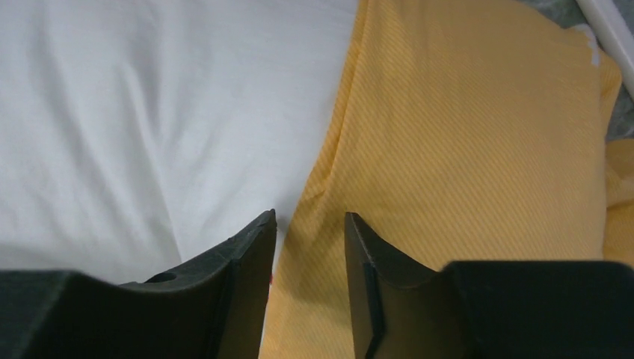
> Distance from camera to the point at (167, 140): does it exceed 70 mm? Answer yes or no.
Yes
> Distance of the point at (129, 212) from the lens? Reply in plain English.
From the look of it, the point at (129, 212) is 173 mm from the camera.
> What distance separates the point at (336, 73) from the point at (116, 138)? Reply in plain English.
The vector from the point at (336, 73) to the point at (116, 138) has a length of 121 mm.
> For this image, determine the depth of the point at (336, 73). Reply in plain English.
The distance from the camera to the point at (336, 73) is 171 mm.
